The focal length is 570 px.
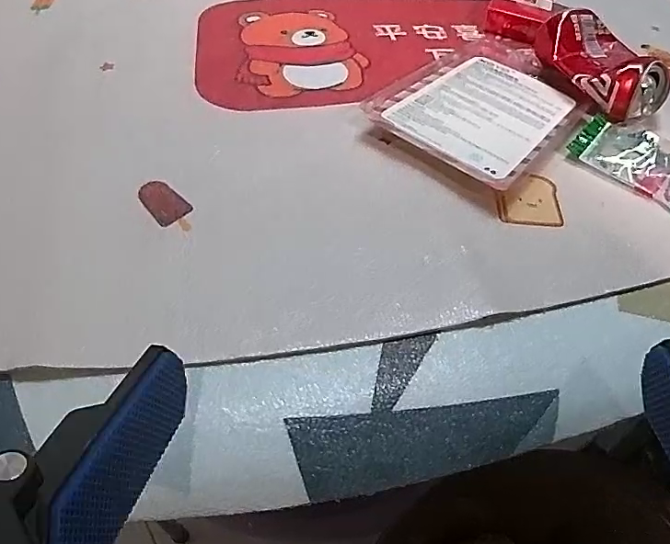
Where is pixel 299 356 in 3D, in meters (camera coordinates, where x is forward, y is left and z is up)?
(0.244, 0.016, -0.037)

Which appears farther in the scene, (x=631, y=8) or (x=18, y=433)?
(x=631, y=8)

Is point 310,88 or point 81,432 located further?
point 310,88

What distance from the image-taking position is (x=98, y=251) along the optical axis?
271mm

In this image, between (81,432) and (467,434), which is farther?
(467,434)

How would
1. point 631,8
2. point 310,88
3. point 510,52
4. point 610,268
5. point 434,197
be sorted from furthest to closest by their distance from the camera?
point 631,8 → point 510,52 → point 310,88 → point 434,197 → point 610,268

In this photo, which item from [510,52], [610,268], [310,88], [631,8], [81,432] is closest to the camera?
[81,432]

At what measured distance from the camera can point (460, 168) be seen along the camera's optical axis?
30.3 centimetres

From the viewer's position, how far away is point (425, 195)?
30.9 centimetres

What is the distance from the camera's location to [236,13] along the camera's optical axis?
0.446 m

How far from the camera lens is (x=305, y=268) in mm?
273

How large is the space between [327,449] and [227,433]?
0.040m

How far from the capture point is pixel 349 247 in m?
0.282

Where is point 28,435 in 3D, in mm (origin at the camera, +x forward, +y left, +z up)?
(211, 132, -73)

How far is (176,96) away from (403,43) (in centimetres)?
18.7

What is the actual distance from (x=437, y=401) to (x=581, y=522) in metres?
0.282

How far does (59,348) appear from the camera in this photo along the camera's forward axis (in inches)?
9.22

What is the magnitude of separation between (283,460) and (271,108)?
0.227m

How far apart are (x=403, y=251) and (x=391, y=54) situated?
20.0cm

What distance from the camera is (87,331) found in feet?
0.792

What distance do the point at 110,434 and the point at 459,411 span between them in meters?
0.173

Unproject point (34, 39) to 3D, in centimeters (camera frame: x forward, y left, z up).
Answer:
(39.9, 25.9, 18.0)

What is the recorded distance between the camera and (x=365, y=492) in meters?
0.220
